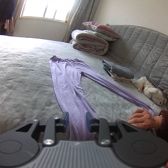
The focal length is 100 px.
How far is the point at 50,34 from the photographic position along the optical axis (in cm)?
229.8

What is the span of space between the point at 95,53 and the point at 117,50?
33.0 cm

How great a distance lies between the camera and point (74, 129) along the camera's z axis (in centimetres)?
21.3

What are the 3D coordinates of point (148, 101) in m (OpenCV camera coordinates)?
(0.425, 0.106, 0.520)

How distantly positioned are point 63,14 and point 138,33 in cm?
222.6

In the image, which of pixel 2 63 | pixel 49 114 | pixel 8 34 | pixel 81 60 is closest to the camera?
pixel 49 114

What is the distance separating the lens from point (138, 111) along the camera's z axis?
0.272 metres

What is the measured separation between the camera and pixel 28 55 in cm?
54.8

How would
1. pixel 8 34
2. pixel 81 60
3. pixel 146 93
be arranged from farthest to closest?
1. pixel 8 34
2. pixel 81 60
3. pixel 146 93

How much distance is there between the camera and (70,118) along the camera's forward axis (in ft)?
0.780

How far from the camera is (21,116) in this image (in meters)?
0.185

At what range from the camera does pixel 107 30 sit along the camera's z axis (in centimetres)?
120.7

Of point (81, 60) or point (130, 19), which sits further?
point (130, 19)

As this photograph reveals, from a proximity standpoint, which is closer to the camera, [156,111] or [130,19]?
[156,111]

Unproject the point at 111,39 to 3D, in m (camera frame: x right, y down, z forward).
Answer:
(0.425, -0.683, 1.337)

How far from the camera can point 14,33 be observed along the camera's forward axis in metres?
1.860

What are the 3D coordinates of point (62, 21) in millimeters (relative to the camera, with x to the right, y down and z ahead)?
(-566, -1819, 2295)

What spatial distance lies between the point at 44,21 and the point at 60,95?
267.0 cm

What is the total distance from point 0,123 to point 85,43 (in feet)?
4.265

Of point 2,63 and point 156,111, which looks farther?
point 156,111

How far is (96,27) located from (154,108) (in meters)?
1.193

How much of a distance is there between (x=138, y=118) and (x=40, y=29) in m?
2.811

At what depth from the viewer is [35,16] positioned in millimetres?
1966
